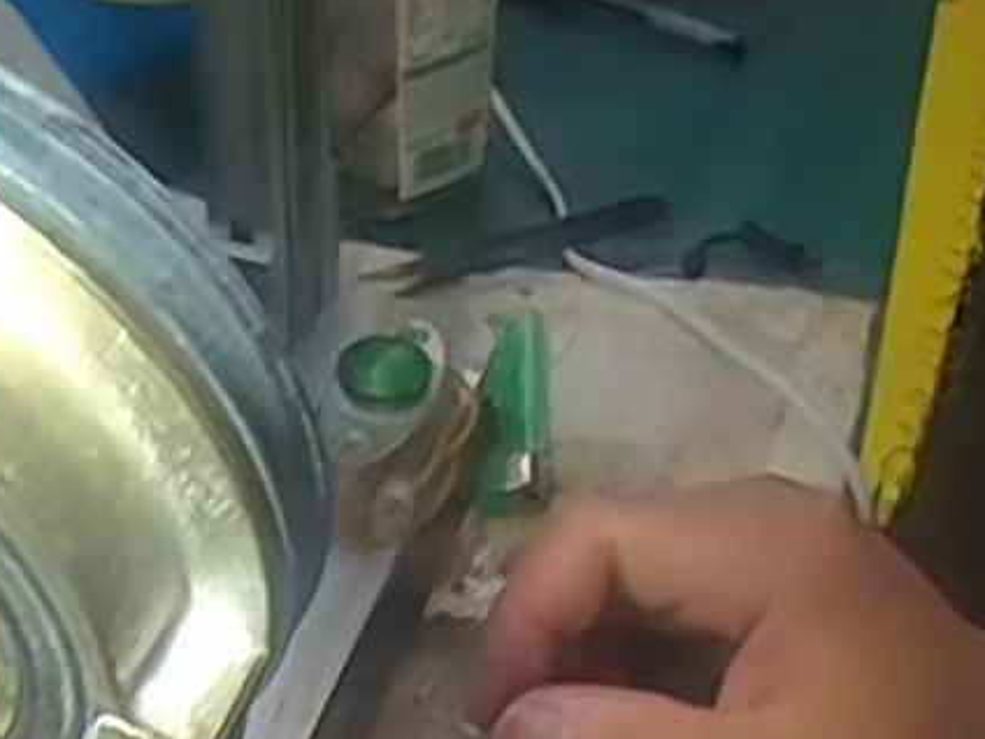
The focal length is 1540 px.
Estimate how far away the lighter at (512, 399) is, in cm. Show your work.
Edge pixels: (512, 311), (512, 516)
Actual size ~ 5.8 cm
Apparent size = 516 - 311 = 205 px
Distance from the camera = focal length * actual size / apparent size = 1540 * 5.8 / 205 = 43.6 cm
